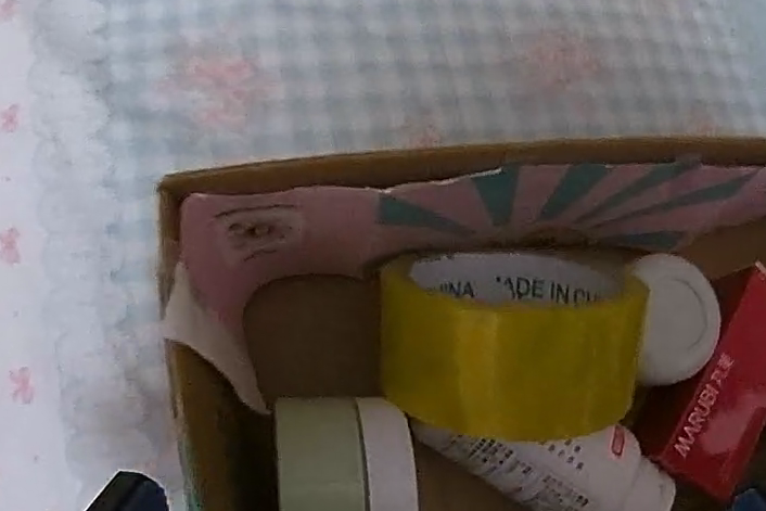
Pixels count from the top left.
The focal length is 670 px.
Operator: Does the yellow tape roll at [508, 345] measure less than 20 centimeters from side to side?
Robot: yes
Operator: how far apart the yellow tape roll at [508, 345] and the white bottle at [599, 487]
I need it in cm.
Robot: 7.7 centimeters
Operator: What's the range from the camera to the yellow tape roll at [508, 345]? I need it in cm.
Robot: 19.9 centimeters
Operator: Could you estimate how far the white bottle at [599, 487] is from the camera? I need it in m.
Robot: 0.236 meters
